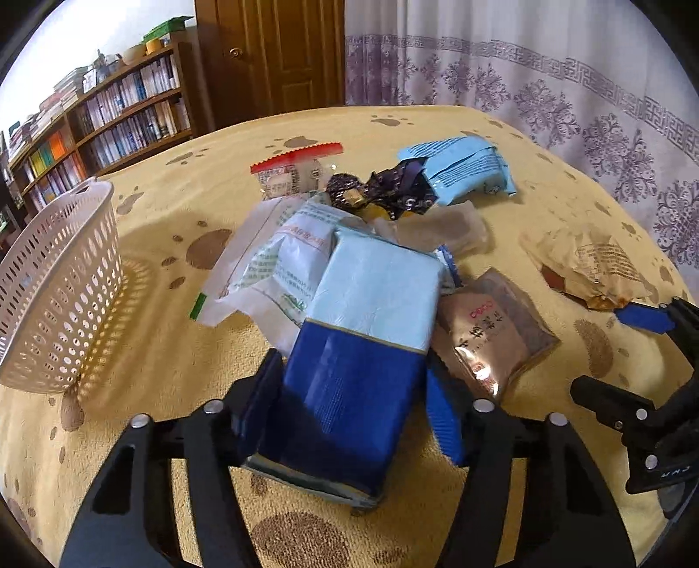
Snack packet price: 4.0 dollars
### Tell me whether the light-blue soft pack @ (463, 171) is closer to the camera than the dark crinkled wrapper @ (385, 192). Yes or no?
no

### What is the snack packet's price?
4.0 dollars

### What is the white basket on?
The yellow tablecloth

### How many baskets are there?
One basket

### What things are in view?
A table with a pile of assorted packets and wrappers, a white basket, a bookshelf, a wooden door, a patterned curtain and black gripper parts.

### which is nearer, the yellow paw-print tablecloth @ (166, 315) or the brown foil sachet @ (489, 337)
The brown foil sachet, by the look of it.

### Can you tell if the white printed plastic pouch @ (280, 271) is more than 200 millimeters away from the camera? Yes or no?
no

